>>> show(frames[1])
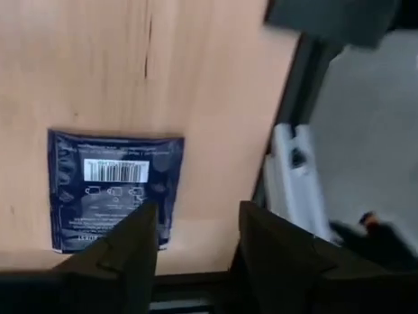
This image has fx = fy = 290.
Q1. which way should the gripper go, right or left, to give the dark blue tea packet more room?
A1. right

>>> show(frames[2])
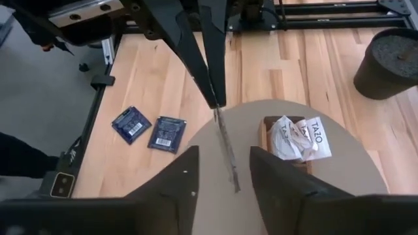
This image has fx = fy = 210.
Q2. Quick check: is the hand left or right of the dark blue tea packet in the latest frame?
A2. right

